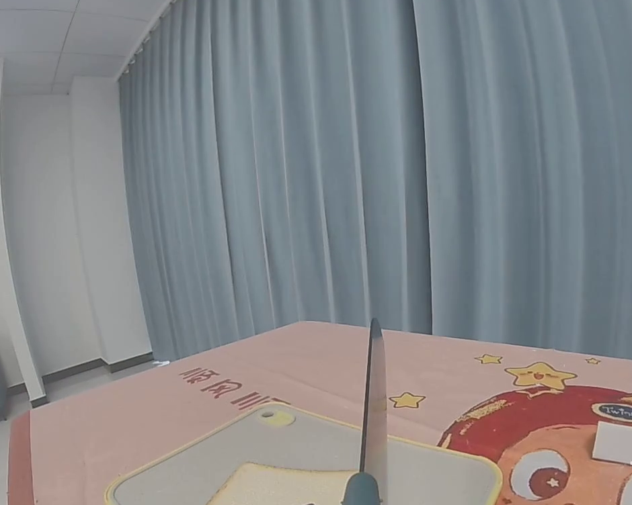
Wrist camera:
- What distance separates the spot at [337, 238] from the bread located at [273, 503]? A rough figure will do.
- My estimate is 1.2 metres.
- What is the distance between the camera and the spot at [144, 288]? A rough figure will do.
- That's 3.1 metres.
- Depth estimate for the bread located at [273, 503], please. A rough figure will do.
- It's roughly 0.2 metres from the lens.
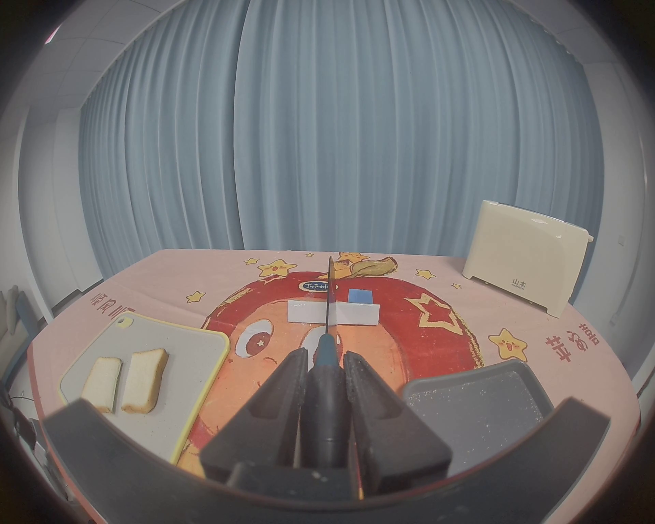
- What distance separates the spot at [210, 306] from the spot at [274, 322]? A rough figure will do.
- My estimate is 0.1 metres.
- What is the distance between the camera and the spot at [397, 200]? A rough figure will do.
- That's 0.8 metres.
- Depth estimate for the spot at [274, 322], please. A rough figure will do.
- It's roughly 0.2 metres from the lens.
